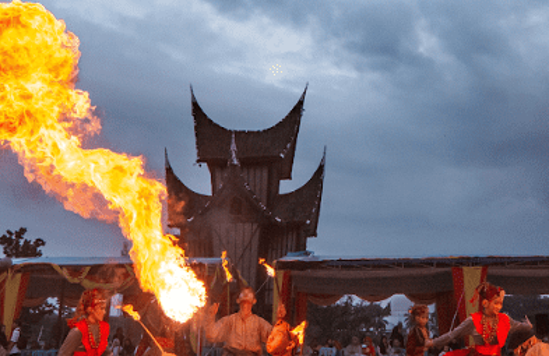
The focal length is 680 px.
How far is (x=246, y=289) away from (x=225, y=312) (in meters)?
12.4

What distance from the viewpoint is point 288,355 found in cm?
529

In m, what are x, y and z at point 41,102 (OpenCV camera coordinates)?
(-2.58, -0.83, 8.35)

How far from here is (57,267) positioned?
70.1 ft

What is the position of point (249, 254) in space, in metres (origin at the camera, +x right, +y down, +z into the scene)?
(-0.96, 3.37, 29.88)

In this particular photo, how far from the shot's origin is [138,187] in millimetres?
7739

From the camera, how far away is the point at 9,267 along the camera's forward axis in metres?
21.4

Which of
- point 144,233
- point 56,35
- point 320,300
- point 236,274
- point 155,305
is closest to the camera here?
point 144,233

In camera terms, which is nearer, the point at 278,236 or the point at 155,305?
the point at 155,305

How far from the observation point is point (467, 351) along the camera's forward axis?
8154mm

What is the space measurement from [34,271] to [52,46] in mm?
14962

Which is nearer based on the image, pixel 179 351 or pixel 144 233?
pixel 144 233

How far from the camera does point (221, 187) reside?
3123 centimetres

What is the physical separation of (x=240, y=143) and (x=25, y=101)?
24.8 m

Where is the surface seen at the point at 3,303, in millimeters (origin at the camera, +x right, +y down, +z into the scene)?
(-7890, 3808, 21715)

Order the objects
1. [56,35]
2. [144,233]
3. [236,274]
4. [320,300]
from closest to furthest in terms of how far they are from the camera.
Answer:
1. [144,233]
2. [56,35]
3. [320,300]
4. [236,274]

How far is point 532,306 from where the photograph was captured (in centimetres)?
3923

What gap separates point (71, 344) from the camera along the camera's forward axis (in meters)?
8.08

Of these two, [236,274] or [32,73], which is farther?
[236,274]

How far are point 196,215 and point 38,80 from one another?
75.2ft

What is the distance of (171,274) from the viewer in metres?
6.90

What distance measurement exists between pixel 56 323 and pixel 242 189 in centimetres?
925

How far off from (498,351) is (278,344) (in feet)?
12.4
